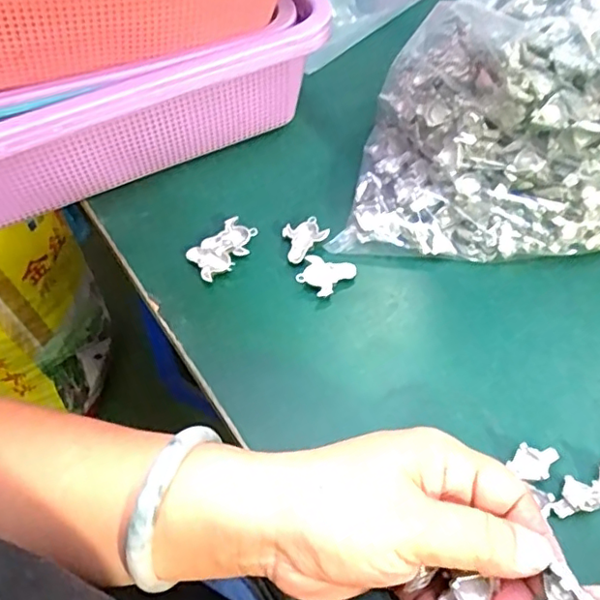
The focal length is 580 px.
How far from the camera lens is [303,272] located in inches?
14.02

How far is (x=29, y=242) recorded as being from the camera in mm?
840

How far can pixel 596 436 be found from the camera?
0.294 metres

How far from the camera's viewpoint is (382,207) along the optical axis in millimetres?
384

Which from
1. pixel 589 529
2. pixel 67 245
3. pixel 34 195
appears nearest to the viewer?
pixel 589 529

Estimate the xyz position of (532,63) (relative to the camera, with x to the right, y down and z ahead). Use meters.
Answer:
(0.119, -0.121, 0.297)

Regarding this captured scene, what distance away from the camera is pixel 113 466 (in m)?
0.244

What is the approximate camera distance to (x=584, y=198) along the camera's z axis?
0.322 meters

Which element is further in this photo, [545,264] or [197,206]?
[197,206]

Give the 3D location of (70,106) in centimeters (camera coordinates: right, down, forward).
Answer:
(-13.4, -11.2, 33.8)

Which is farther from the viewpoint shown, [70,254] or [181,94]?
[70,254]

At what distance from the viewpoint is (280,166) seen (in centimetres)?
42.6

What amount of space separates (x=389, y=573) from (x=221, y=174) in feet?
1.010

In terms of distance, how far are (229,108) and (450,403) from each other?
0.244m

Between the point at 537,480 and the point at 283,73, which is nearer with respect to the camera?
the point at 537,480

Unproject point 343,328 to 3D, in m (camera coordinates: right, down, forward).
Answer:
(0.025, 0.017, 0.340)

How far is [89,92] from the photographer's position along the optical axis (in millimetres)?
342

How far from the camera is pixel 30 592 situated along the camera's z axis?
157mm

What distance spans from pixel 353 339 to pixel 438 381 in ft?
0.174

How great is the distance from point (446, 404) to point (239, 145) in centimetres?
25.2

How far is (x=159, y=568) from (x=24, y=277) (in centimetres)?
72.2

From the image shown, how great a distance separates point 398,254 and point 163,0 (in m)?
0.202

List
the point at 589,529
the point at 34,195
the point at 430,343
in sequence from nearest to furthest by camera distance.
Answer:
the point at 589,529 < the point at 430,343 < the point at 34,195
